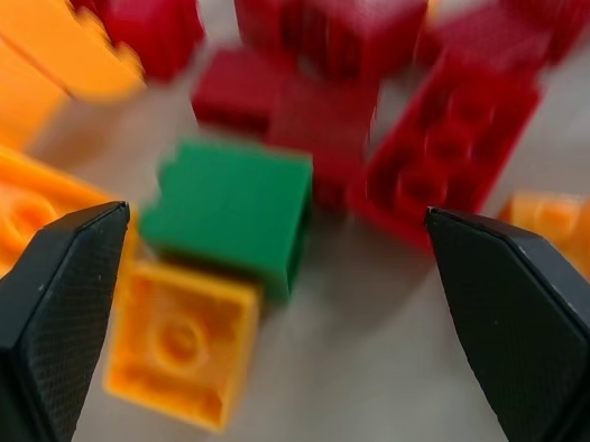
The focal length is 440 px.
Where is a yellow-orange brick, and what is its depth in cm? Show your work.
Position in the image: (182, 353)
Edge pixels: (161, 411), (197, 272)
Apparent size = √((197 - 161)² + (411 - 272)²) = 144 px
Real size ≈ 3.3 cm
Distance from the camera = focal length · real size / apparent size = 440 · 3.3 / 144 = 10.1 cm
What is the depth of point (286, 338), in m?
0.118
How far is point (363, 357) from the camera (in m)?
0.112
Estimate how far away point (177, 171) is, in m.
0.121
